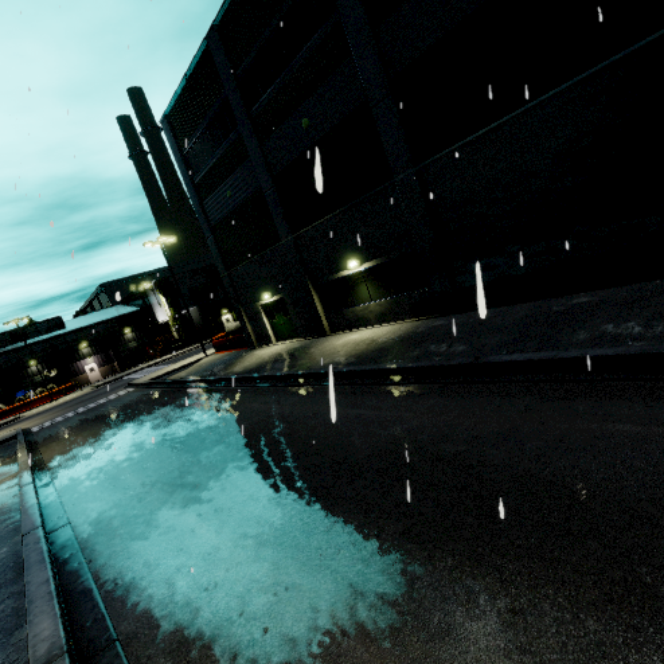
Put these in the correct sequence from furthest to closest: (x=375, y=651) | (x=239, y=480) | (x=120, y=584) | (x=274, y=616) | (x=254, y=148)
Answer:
(x=254, y=148) > (x=239, y=480) > (x=120, y=584) > (x=274, y=616) > (x=375, y=651)

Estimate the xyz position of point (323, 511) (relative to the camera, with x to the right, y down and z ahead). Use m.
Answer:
(-0.11, 2.37, 5.70)

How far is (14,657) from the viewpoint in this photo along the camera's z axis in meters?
5.40

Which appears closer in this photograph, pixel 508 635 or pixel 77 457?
pixel 508 635

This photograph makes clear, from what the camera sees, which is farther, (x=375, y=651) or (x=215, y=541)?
(x=215, y=541)

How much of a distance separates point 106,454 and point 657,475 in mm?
14256

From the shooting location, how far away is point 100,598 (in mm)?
5495

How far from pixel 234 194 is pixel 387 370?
55.2ft

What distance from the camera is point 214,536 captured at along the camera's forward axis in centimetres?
611

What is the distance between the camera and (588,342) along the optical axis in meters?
8.54

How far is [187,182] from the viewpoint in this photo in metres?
26.7

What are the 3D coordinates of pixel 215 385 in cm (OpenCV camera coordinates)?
(-513, 234, 1925)

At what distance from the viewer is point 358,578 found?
4238 mm

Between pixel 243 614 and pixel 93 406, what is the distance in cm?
3016

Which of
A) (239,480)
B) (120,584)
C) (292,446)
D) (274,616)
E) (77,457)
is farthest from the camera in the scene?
(77,457)

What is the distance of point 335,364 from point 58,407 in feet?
118

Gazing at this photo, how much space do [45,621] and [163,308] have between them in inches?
2375

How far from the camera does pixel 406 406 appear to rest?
8329mm

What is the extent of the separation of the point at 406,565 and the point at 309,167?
16969 mm

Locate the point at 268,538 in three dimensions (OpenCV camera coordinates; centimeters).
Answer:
(-81, 264, 556)

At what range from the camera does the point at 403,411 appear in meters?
8.10

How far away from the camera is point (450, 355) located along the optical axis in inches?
442

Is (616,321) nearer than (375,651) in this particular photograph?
No
